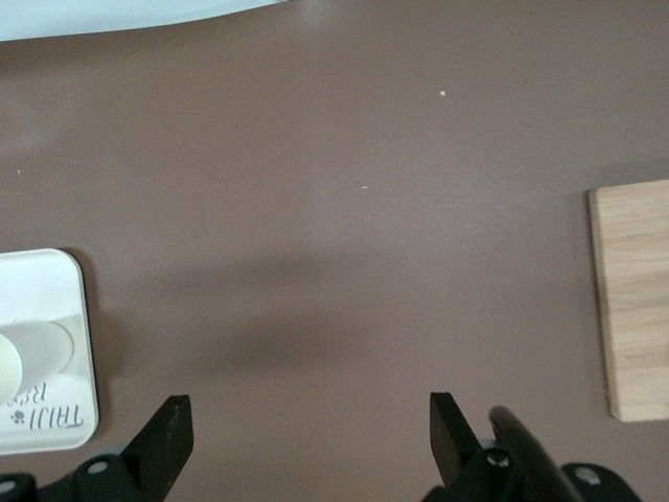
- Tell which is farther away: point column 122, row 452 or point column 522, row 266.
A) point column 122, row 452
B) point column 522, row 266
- B
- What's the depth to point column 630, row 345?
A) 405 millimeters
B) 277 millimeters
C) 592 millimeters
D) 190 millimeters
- A
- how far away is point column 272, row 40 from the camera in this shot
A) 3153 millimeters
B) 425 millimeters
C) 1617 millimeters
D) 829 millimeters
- B
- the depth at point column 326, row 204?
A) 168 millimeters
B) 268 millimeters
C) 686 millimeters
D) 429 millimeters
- D
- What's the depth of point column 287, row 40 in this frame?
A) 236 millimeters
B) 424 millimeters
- B
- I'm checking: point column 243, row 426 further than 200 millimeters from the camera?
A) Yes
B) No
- A
